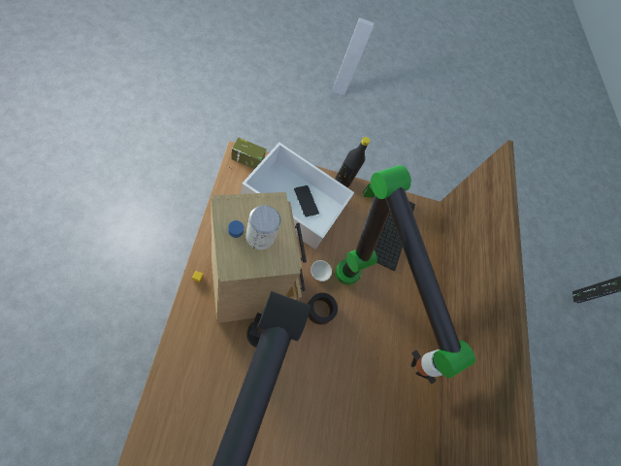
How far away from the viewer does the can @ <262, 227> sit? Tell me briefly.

Approximately 0.88m.

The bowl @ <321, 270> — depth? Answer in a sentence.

It's about 1.54m away.

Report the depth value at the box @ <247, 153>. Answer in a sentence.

It's 1.60m away.

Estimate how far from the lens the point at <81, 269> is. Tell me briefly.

Close to 2.10m.

